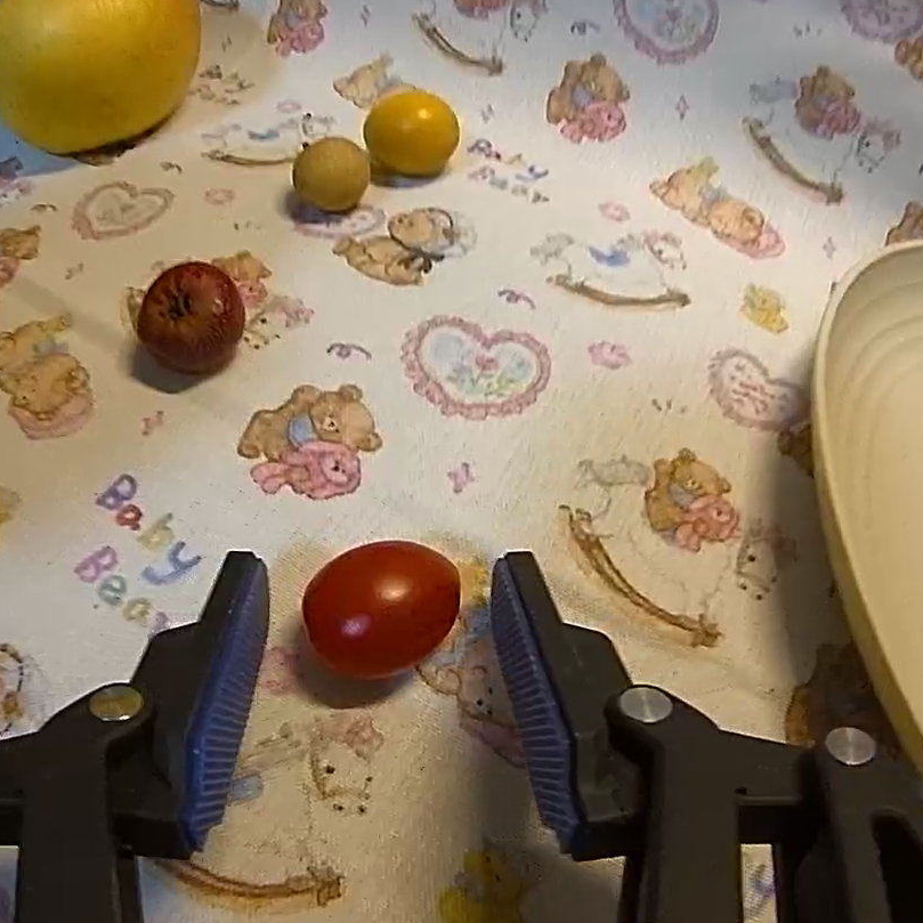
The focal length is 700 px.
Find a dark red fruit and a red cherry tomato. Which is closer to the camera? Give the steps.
Dark red fruit: pixel (189, 317), depth ≈ 15.6 cm
Red cherry tomato: pixel (381, 608), depth ≈ 11.0 cm
Comparison: 11.0 < 15.6
Answer: red cherry tomato
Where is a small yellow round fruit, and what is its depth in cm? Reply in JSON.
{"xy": [412, 135], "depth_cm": 20.7}
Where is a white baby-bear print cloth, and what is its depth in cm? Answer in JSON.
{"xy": [609, 78], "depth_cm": 22.0}
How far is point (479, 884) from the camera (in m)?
0.10
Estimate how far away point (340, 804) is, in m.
0.10
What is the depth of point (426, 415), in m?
0.16
